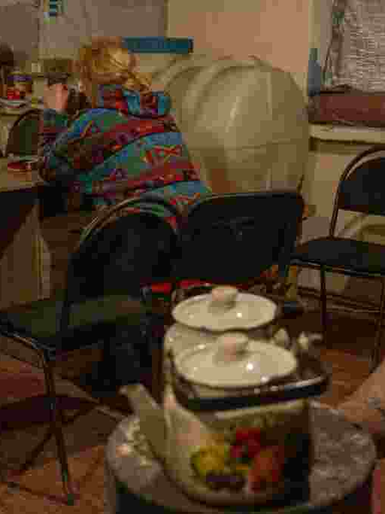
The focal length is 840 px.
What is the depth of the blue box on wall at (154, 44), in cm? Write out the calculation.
Endpoints: (124, 43), (193, 45)
Real span ≈ 31.7 cm
Apparent span = √((193 − 124)² + (45 − 43)²) = 69 px
Depth = focal length × real span ÷ apparent span = 840 × 31.7 ÷ 69 = 385.9 cm
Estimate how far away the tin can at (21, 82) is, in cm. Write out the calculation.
Endpoints: (23, 72), (23, 94)
Real span ≈ 12.5 cm
Apparent span = 94 − 72 = 22 px
Depth = focal length × real span ÷ apparent span = 840 × 12.5 ÷ 22 = 477.3 cm
